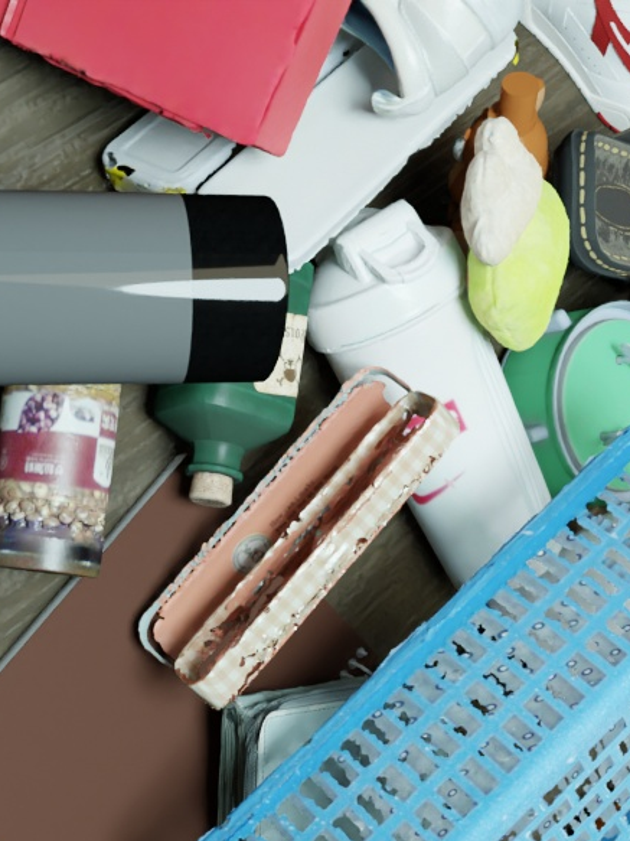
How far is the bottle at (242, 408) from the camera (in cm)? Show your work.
Endpoints: (151, 411), (314, 271)
True span ≈ 10.9 cm
Span in the image = √((314 - 151)² + (411 - 271)²) = 215 px
Focal length ≈ 1320 px
Distance from the camera = focal length × true span / span in the image = 1320 × 10.9 / 215 = 66.9 cm
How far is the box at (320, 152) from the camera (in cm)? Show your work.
Endpoints: (108, 178), (516, 47)
True span ≈ 22.0 cm
Span in the image = √((516 - 108)² + (178 - 47)²) = 429 px
Distance from the camera = focal length × true span / span in the image = 1320 × 22.0 / 429 = 67.7 cm
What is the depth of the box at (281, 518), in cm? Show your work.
Endpoints: (421, 390), (175, 674)
True span ≈ 18.4 cm
Span in the image = √((421 - 175)² + (674 - 390)²) = 376 px
Distance from the camera = focal length × true span / span in the image = 1320 × 18.4 / 376 = 64.6 cm
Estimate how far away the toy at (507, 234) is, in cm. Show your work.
Endpoints: (502, 116), (523, 351)
True span ≈ 11.9 cm
Span in the image = √((523 - 502)² + (351 - 116)²) = 236 px
Distance from the camera = focal length × true span / span in the image = 1320 × 11.9 / 236 = 66.6 cm
